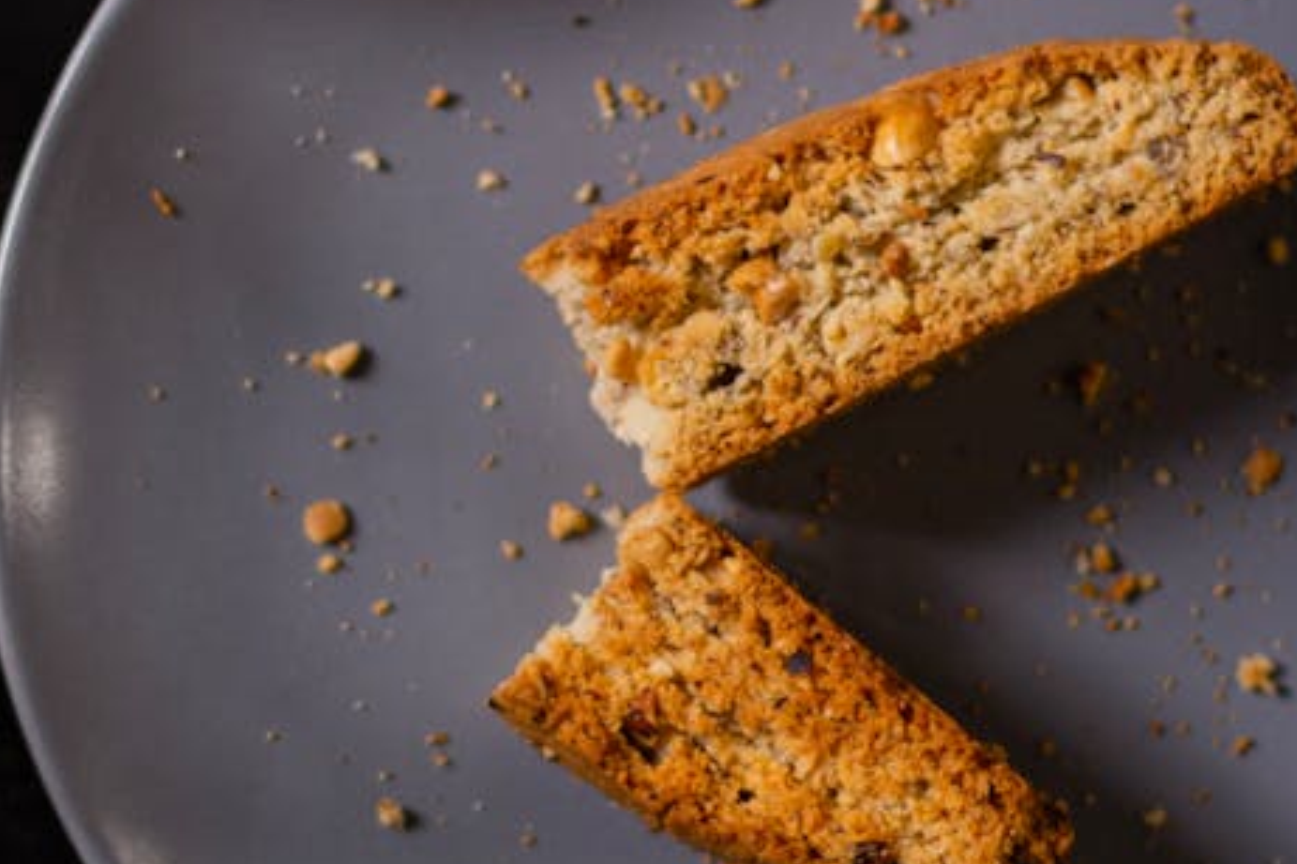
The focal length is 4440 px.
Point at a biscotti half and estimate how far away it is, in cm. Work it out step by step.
Location: (898, 234)
Endpoints: (589, 361), (1289, 83)
Apparent size = √((1289 - 589)² + (361 - 83)²) = 753 px
Real size ≈ 8.9 cm
Depth = focal length · real size / apparent size = 4440 · 8.9 / 753 = 52.5 cm
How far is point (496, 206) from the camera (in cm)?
52.6
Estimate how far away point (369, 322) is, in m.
0.524
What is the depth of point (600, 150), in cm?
52.7
